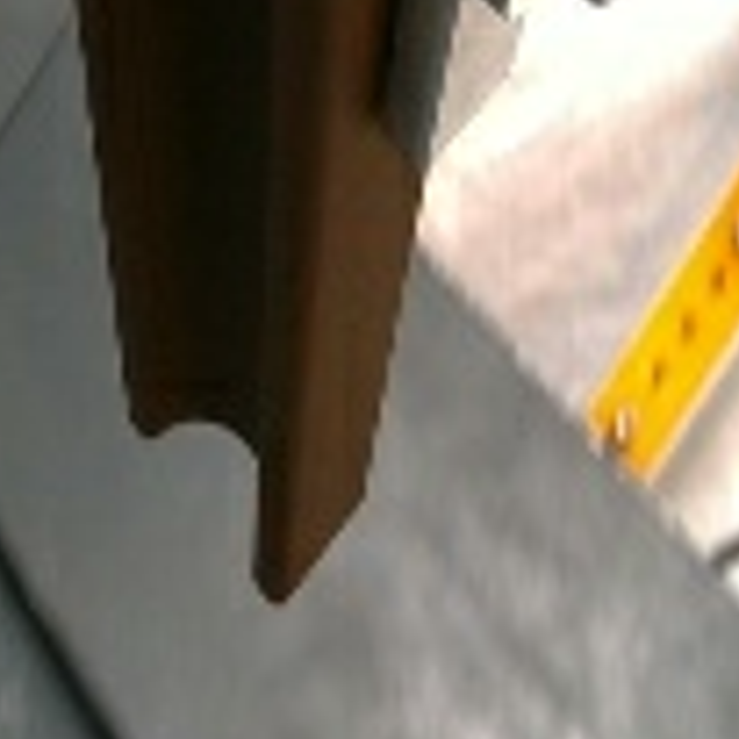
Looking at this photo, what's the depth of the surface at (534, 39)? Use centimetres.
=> About 56.0 cm
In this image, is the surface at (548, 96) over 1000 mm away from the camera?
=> No
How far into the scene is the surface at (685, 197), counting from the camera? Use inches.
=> About 21.2 in
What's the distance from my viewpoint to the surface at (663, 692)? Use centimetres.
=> About 40.9 cm
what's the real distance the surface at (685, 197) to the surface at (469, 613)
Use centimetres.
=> About 21.0 cm
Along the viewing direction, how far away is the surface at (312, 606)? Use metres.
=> About 0.399 m
